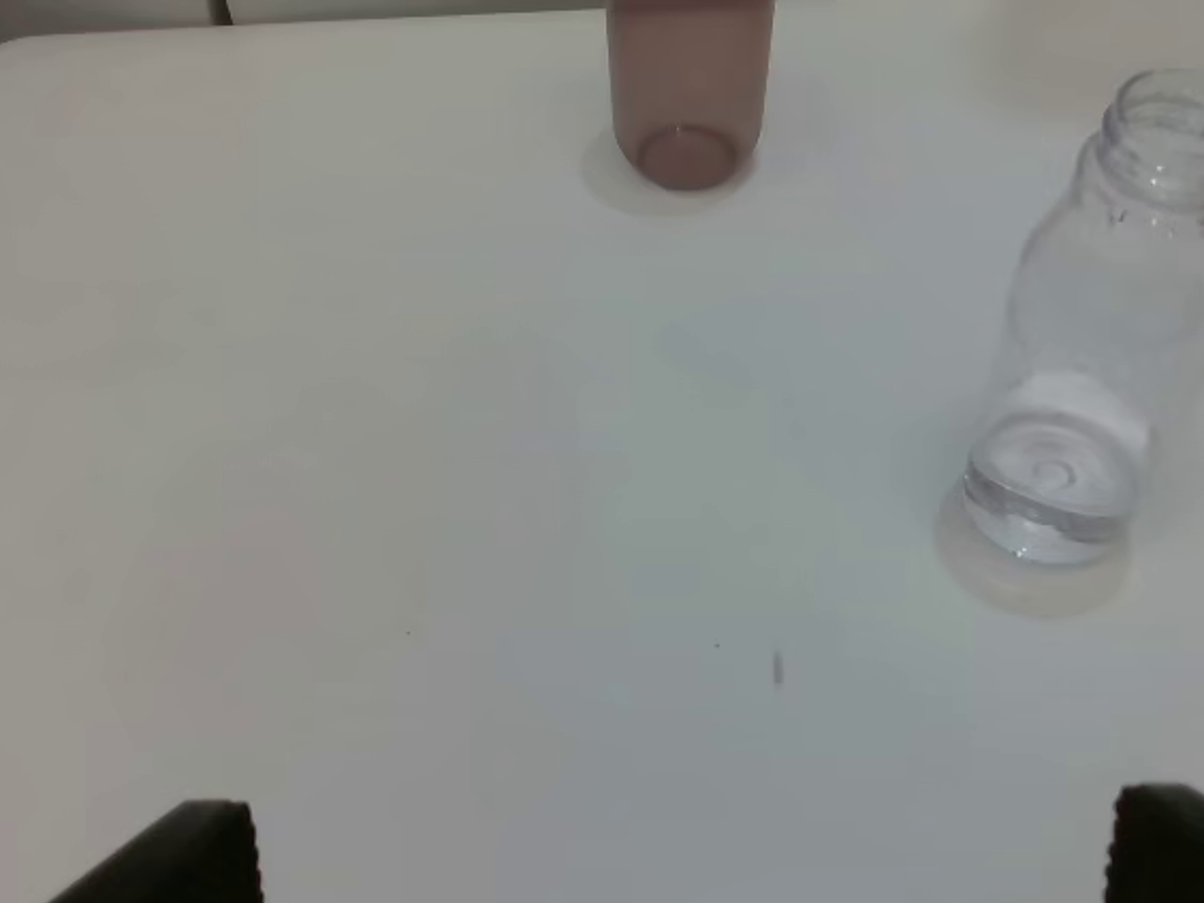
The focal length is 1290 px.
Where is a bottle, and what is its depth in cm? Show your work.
Position in the image: (686, 58)
Edge pixels: (613, 94), (763, 94)
Span in pixels = 763 − 613 = 150 px
Actual span ≈ 5.7 cm
Depth = focal length × actual span ÷ span in pixels = 1290 × 5.7 ÷ 150 = 49.0 cm
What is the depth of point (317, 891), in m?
0.330
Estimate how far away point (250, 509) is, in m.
0.407
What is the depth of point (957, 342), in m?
0.460
